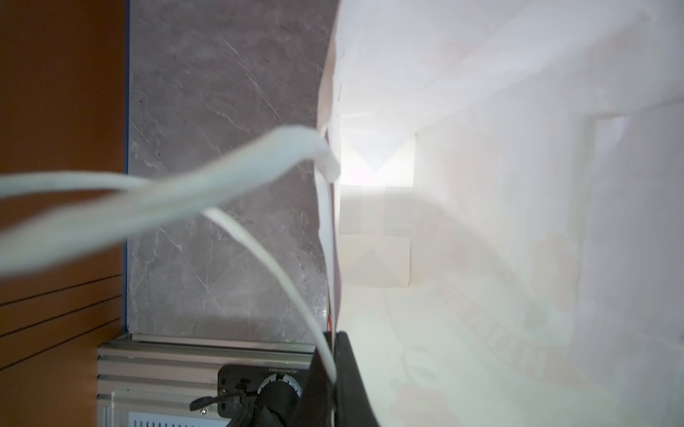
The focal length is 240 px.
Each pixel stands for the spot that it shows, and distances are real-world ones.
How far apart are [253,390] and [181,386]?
123 millimetres

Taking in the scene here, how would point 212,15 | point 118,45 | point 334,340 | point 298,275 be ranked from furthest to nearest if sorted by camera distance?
point 118,45
point 212,15
point 298,275
point 334,340

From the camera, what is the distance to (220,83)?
1.248ft

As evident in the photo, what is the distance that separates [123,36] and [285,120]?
0.331m

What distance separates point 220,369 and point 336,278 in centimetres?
40.3

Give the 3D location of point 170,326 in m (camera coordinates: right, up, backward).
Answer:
(-0.263, -0.176, -0.383)

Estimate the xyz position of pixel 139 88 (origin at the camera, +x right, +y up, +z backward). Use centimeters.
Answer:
(-32.5, 18.9, -39.8)

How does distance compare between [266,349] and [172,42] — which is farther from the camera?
[172,42]

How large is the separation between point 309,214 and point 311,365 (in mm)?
289

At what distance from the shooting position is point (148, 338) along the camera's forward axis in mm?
388

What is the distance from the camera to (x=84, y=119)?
0.365m

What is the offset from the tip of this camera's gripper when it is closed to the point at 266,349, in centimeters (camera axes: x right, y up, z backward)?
(-10.3, -14.9, -27.0)

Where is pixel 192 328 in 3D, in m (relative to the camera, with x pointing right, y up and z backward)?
(-0.225, -0.177, -0.379)

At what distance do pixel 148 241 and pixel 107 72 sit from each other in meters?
0.272

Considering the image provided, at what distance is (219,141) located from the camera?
37.8 cm

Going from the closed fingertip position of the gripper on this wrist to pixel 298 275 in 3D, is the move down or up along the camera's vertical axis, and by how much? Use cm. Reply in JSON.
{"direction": "down", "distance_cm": 4.2}

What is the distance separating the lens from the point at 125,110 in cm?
40.7

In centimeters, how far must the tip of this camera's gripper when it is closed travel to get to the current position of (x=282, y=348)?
31.4

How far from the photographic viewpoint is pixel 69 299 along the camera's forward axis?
0.353 metres

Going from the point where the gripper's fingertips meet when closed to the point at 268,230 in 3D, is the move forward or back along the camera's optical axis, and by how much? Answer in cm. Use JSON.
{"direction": "forward", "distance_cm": 27.3}

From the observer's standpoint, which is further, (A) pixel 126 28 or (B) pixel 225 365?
(A) pixel 126 28

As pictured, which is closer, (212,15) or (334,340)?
(334,340)

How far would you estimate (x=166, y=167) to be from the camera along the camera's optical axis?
0.389 metres

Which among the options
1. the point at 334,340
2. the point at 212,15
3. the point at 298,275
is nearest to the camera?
the point at 334,340

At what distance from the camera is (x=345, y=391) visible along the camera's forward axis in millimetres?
65

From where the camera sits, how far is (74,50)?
35.6cm

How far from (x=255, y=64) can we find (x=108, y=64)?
0.834ft
